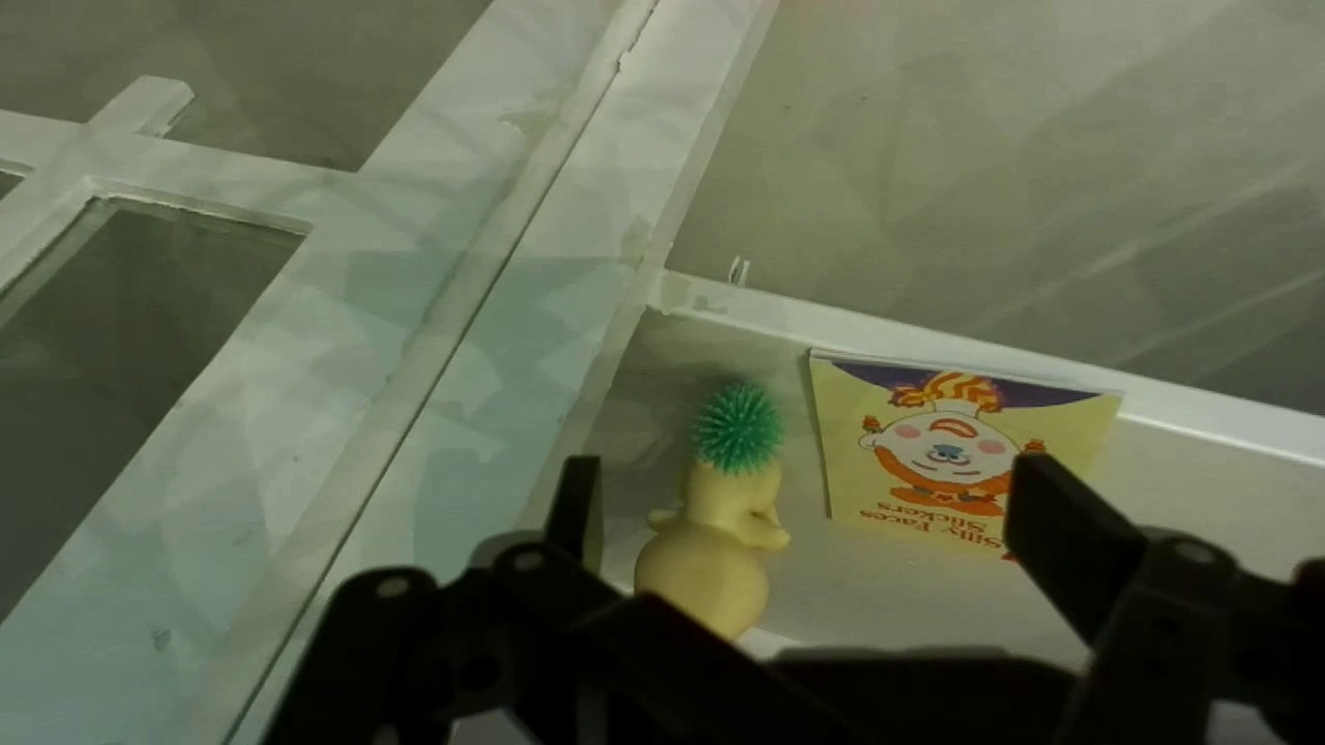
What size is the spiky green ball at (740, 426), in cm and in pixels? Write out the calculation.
Actual size ≈ 3.9 cm
Endpoints: (719, 470), (760, 387)
Apparent size = √((760 − 719)² + (470 − 387)²) = 93 px
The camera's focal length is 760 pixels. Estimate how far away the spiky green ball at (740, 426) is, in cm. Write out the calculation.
Depth = focal length × actual size / apparent size = 760 × 3.9 / 93 = 31.9 cm
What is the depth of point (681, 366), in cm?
33.2
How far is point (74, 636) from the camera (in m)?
0.18
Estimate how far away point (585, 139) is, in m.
0.29
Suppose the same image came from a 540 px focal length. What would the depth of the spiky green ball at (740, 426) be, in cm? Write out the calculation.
Depth = focal length × actual size / apparent size = 540 × 3.9 / 93 = 22.6 cm
